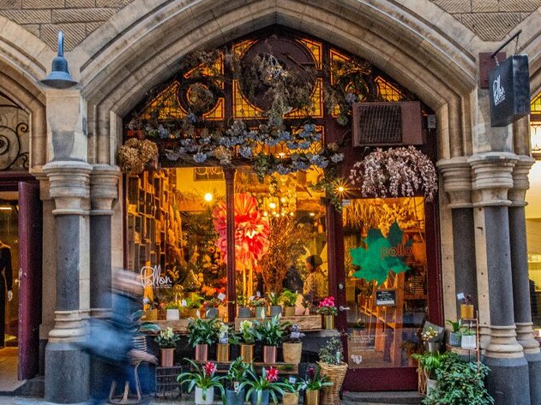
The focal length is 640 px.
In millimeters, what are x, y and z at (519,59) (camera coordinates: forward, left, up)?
(6356, -2509, 1445)

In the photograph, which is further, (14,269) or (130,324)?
(14,269)

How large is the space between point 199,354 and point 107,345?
7.82ft

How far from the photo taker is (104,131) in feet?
25.2

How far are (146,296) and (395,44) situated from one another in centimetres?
435

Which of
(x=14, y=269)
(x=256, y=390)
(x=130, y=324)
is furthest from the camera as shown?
(x=14, y=269)

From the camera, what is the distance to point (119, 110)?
7835 mm

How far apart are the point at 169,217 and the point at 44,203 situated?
151 centimetres

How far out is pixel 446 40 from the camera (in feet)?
23.8

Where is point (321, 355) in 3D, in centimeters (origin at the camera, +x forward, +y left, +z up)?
(750, -60, -179)

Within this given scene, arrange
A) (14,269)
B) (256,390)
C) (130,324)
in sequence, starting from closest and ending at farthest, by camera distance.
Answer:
(130,324), (256,390), (14,269)

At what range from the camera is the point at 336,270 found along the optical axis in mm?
7926

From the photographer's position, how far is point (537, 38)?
7214 mm

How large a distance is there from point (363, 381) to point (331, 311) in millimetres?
988

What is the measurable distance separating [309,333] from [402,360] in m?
1.22

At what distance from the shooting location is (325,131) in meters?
8.04

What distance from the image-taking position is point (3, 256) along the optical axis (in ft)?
32.4

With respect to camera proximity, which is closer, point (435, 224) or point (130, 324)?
point (130, 324)

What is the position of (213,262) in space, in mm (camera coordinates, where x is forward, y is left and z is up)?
(8054, 711, -753)

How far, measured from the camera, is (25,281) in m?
7.45

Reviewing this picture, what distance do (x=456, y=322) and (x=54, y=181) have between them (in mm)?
4902

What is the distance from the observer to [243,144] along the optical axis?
7.91 meters

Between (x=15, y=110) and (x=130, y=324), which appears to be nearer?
(x=130, y=324)
